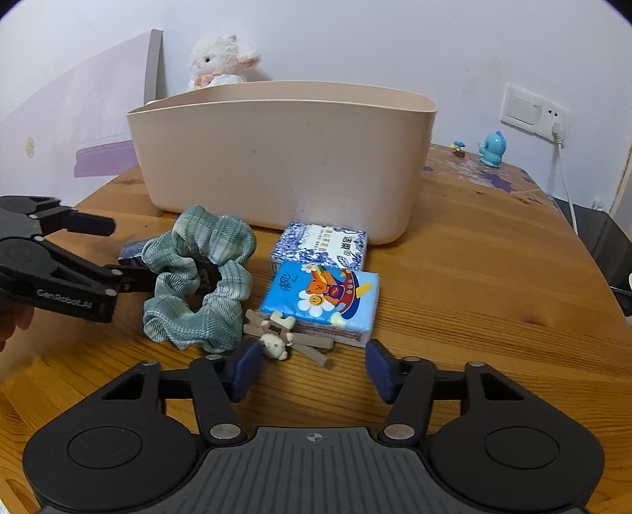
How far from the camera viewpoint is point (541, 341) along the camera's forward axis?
0.559ft

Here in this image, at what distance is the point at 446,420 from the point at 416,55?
603mm

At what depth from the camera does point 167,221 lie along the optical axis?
0.282m

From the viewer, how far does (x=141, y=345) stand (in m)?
0.167

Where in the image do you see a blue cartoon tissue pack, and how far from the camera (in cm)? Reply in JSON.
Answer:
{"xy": [324, 300], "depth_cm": 17.1}

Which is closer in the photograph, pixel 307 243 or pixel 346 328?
pixel 346 328

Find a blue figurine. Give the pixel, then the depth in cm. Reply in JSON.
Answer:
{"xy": [492, 150], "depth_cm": 44.5}

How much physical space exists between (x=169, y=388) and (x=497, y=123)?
67.6 cm

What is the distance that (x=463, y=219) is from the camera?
29.7 centimetres

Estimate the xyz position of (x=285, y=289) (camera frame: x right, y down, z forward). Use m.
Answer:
(-0.018, 0.007, 0.178)

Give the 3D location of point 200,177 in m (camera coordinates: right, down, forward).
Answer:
(-0.100, -0.087, 0.233)

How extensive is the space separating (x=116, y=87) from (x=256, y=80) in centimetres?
39.2

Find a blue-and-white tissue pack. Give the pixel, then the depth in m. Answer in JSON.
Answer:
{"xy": [320, 243], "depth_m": 0.212}

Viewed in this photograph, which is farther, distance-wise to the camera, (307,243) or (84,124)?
(84,124)

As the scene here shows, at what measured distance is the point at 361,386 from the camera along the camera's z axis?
153 mm

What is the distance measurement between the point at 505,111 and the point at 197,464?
2.244 feet

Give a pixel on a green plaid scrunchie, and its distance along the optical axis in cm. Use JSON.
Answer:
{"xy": [201, 276], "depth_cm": 18.1}

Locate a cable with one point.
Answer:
[560,153]

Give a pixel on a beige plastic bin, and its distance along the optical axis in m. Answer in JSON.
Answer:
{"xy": [284, 157], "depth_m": 0.199}

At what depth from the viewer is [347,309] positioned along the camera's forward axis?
0.543 feet

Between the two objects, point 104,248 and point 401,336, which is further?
point 104,248

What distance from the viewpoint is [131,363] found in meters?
0.156

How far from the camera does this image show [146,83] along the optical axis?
1.665 feet
